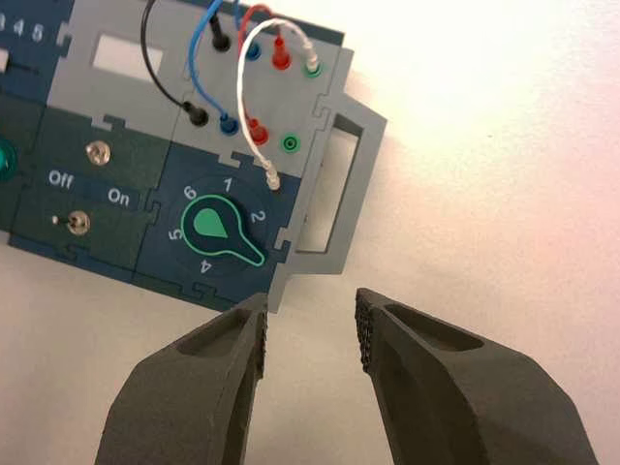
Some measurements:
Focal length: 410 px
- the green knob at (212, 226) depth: 0.275 m
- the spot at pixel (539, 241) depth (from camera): 0.384 m
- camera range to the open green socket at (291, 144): 0.296 m
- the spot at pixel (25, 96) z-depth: 0.293 m
